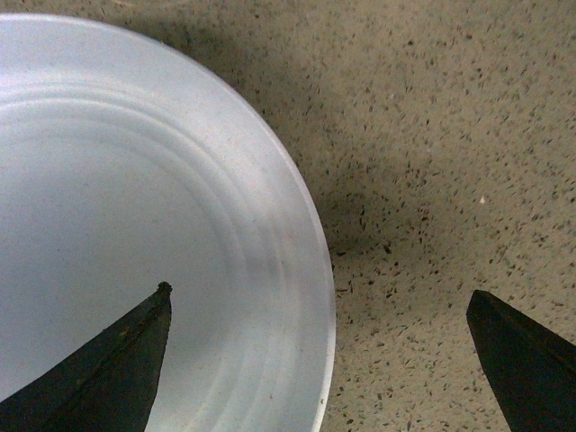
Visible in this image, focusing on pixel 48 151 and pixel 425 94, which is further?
pixel 425 94

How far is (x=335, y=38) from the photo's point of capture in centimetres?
16.8

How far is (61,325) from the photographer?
0.132 m

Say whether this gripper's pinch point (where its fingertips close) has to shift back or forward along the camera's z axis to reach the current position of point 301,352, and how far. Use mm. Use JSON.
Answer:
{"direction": "forward", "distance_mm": 25}

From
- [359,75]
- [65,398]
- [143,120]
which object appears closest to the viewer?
[65,398]

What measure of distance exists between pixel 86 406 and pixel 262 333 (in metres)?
0.078

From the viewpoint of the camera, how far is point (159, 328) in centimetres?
9.0

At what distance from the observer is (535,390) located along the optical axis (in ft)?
0.254

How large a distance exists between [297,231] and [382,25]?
0.377 ft

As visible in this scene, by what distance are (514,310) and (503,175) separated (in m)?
0.095

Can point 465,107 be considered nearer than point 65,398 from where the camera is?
No

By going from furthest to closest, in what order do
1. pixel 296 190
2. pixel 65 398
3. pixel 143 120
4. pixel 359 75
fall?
pixel 359 75 → pixel 143 120 → pixel 296 190 → pixel 65 398

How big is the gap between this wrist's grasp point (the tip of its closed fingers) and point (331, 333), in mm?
23

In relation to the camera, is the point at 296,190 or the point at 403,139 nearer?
the point at 296,190

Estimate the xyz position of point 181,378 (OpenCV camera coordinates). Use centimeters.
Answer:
(-4.0, 6.0, 13.5)

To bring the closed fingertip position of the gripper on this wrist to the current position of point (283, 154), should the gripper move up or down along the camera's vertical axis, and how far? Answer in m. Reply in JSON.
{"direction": "up", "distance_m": 0.045}

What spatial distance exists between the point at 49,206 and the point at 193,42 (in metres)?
0.094

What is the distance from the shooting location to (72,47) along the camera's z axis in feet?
0.425

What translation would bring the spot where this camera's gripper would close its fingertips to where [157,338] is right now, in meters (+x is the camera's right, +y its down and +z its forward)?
(-0.040, 0.007, -0.012)

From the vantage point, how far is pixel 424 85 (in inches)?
6.56

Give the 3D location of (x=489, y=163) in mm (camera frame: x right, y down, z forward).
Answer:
(92, -26, 162)

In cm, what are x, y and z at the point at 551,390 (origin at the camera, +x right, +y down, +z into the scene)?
(5.4, 3.5, 7.3)

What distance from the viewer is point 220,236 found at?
14.5 centimetres

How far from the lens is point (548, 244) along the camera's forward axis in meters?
0.158

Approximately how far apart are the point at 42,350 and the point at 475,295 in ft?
0.486

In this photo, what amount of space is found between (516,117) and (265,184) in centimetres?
12.7

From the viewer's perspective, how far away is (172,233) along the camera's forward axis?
0.142m
